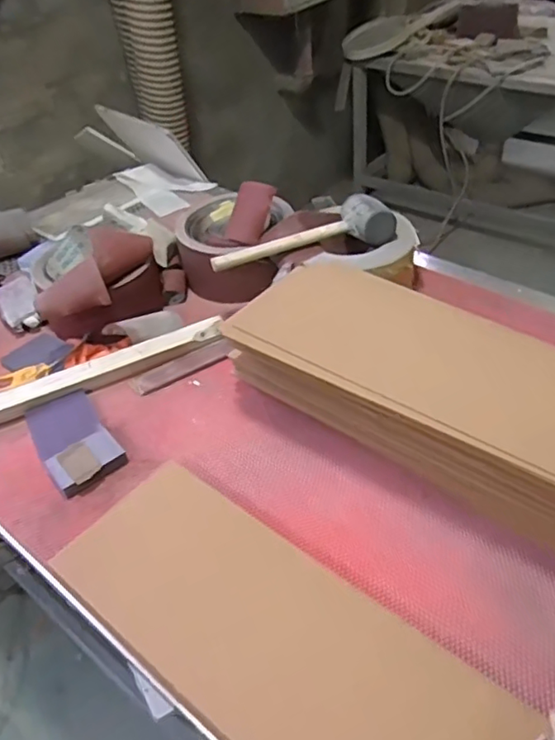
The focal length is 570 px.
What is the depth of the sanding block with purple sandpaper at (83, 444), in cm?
88.7
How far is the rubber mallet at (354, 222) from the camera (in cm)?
106.9
